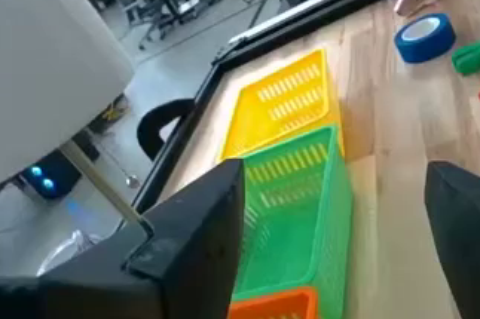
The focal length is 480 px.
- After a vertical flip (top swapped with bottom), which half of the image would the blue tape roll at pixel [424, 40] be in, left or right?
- Right
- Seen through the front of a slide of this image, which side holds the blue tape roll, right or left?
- Right
